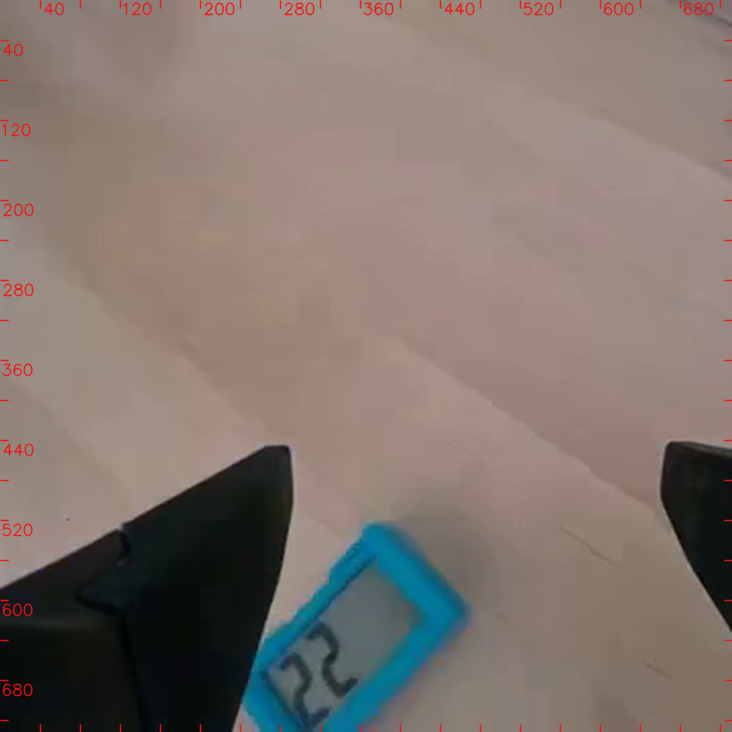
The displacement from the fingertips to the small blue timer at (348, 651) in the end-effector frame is 3.2 cm to the left, 8.1 cm down and 4.5 cm forward.
